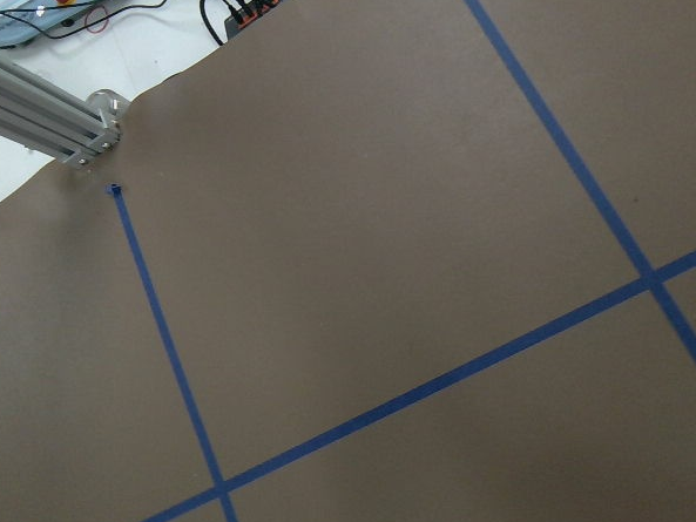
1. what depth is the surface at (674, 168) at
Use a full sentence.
The distance from the camera to the surface at (674, 168) is 40.8 cm.
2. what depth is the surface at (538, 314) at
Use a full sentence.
The distance from the camera to the surface at (538, 314) is 42.3 cm.
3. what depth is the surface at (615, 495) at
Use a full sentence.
The distance from the camera to the surface at (615, 495) is 38.8 cm.
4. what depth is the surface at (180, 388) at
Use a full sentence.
The distance from the camera to the surface at (180, 388) is 51.5 cm.
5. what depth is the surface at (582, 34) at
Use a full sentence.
The distance from the camera to the surface at (582, 34) is 44.5 cm.
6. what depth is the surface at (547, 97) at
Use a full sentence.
The distance from the camera to the surface at (547, 97) is 44.6 cm.
